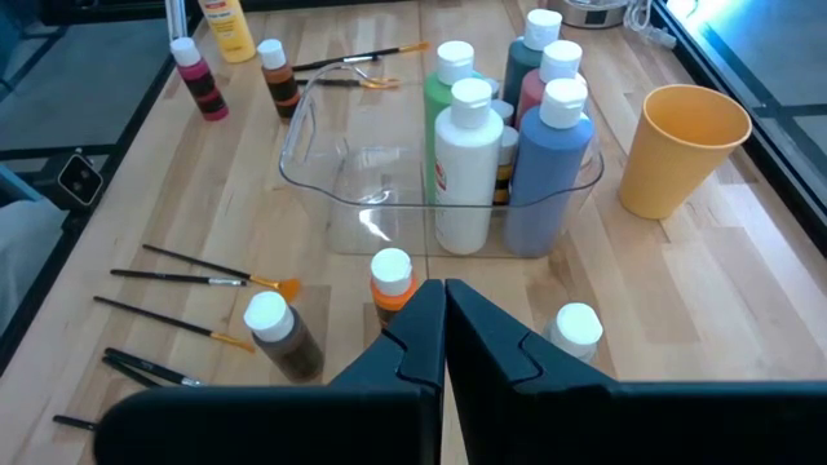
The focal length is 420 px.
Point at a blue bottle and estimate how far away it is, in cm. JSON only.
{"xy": [556, 128], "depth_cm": 28.0}
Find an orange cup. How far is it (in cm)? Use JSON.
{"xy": [695, 123], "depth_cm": 37.3}
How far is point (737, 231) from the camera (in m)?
0.396
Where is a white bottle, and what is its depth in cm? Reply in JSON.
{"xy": [469, 123], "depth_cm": 28.0}
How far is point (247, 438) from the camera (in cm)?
3.3
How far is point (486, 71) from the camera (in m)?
0.571
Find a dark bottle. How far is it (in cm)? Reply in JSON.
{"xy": [282, 336], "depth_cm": 26.7}
